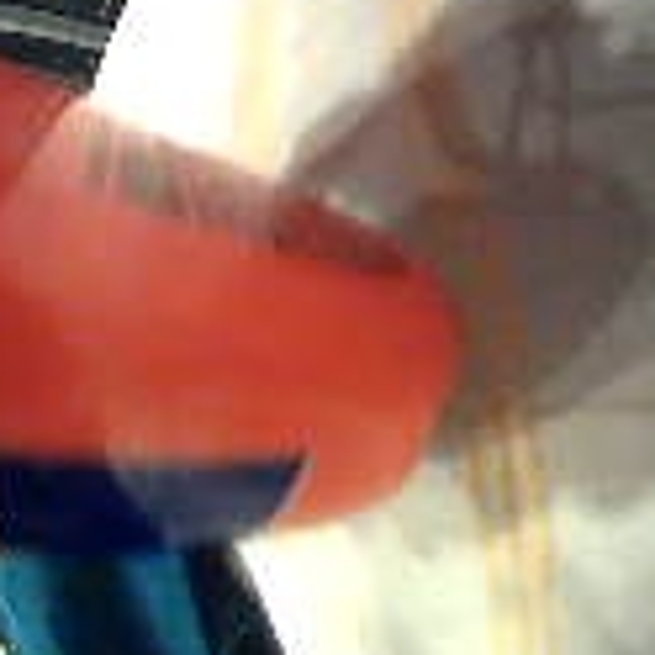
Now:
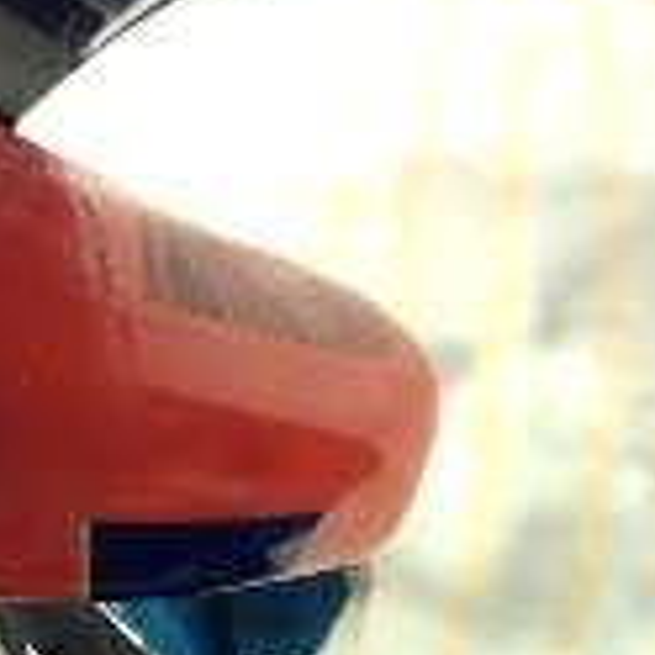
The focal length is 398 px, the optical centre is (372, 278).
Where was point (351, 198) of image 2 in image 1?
[199, 102]
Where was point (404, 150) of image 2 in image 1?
out of view
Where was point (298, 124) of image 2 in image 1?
[157, 61]
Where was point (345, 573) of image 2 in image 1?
out of view
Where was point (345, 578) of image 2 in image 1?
out of view
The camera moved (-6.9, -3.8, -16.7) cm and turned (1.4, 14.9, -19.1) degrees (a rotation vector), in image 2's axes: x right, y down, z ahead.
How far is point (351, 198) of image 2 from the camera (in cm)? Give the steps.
In image 1: (199, 102)
Lens distortion: too large to triangulate
Estimated depth ≈ 30.6 cm
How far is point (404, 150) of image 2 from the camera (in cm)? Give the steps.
In image 1: out of view, so can't triangulate
Estimated depth ≈ 30.0 cm
